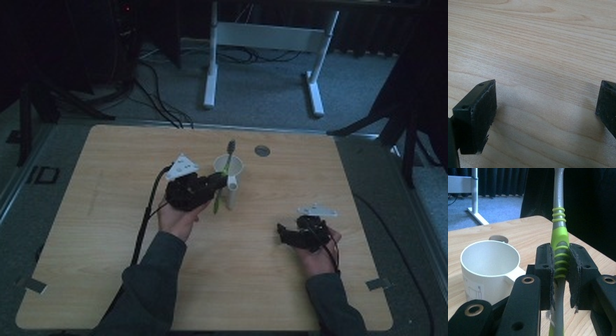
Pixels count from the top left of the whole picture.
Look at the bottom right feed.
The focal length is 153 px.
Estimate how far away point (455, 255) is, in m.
0.32
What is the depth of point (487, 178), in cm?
220.2
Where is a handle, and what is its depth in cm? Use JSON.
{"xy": [559, 248], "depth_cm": 10.4}
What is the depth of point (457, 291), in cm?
25.6
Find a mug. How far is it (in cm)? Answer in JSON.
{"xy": [488, 269], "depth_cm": 24.8}
